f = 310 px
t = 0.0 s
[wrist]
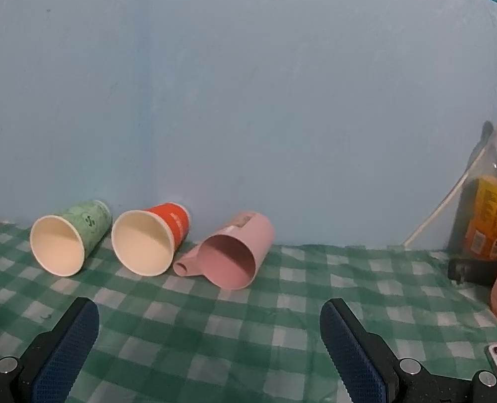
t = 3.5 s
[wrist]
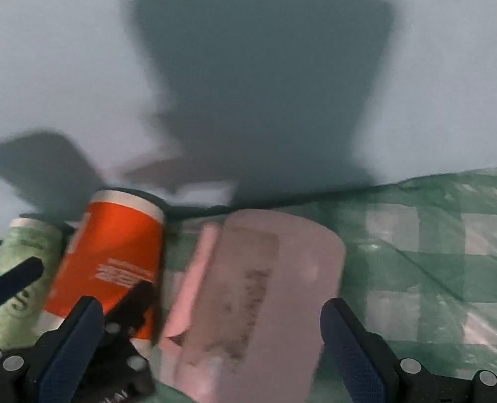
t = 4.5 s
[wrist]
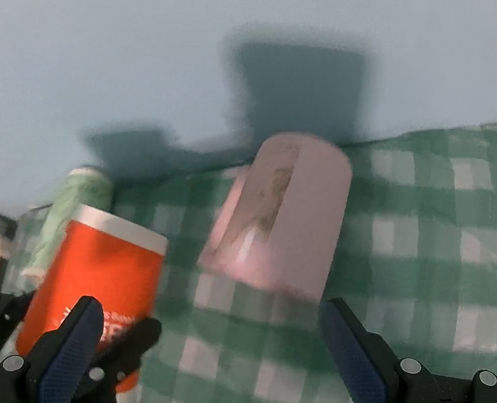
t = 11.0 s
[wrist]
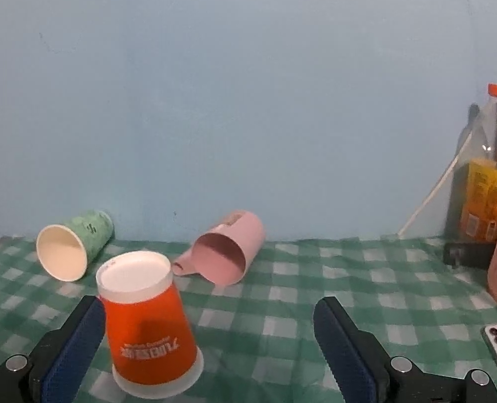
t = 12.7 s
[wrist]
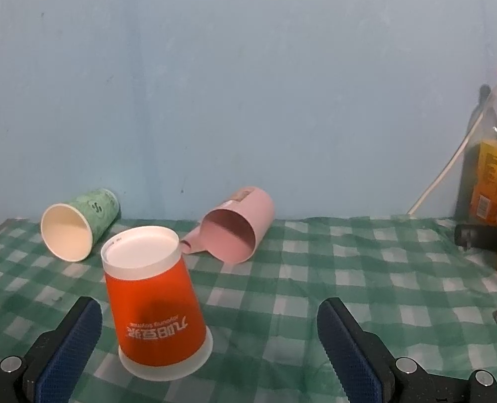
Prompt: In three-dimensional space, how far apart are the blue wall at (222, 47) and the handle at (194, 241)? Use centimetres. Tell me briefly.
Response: About 27.2 cm, straight-line.

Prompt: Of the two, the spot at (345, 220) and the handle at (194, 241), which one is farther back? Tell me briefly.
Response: It's the spot at (345, 220).

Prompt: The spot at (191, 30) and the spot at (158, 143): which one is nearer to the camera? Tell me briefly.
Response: The spot at (191, 30) sits closer.

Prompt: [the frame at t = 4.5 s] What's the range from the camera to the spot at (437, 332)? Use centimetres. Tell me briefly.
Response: Somewhere near 16.5 cm.

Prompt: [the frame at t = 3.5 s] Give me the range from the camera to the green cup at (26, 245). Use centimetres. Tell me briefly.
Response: That's 22.2 cm.

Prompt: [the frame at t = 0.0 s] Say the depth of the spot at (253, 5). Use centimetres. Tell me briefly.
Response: The camera is 36.1 cm from the spot at (253, 5).

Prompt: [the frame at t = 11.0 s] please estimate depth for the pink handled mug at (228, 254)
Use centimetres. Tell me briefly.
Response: Its depth is about 42.0 cm.

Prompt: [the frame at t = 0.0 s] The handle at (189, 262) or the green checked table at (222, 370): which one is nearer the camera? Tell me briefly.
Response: The green checked table is nearer the lens.

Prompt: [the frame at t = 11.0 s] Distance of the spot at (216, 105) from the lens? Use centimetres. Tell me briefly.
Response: Around 43.2 cm.

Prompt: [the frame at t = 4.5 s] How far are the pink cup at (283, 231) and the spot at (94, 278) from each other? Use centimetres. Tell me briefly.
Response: 10.3 cm

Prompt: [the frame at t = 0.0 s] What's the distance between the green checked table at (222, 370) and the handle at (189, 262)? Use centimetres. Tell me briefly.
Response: Best guess: 15.8 cm.

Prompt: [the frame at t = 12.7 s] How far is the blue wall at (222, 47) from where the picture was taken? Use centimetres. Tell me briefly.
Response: 39.5 cm, roughly.

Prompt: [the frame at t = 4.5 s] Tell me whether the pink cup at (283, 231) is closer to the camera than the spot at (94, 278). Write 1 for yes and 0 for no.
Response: 0

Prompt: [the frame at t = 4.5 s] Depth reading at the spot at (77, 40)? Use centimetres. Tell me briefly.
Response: Approximately 15.6 cm.

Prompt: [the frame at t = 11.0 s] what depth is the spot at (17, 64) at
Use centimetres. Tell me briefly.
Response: Estimated at 40.7 cm.

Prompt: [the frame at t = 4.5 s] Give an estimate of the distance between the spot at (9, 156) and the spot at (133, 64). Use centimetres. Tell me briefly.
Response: Somewhere around 25.0 cm.

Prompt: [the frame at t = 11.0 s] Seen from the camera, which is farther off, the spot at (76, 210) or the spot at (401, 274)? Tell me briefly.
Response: The spot at (76, 210) sits farther back.

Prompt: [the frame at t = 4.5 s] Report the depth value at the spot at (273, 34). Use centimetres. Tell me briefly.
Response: Approximately 15.8 cm.

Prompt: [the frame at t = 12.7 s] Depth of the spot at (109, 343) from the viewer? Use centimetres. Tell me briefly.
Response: Looks like 25.0 cm.

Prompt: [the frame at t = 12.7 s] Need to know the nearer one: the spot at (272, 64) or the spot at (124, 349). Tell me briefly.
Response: The spot at (124, 349) is closest.

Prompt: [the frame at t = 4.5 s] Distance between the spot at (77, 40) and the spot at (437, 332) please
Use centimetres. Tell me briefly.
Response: Around 30.2 cm, point to point.

